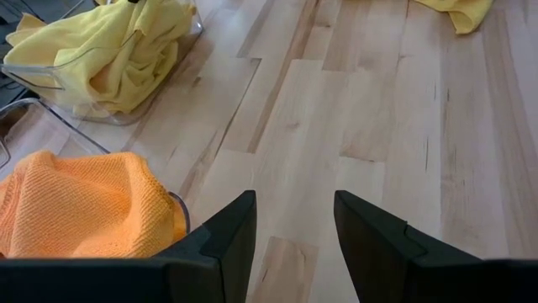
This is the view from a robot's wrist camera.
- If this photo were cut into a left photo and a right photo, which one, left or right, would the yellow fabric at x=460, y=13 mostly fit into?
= right
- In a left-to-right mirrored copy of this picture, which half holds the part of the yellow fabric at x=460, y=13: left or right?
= left
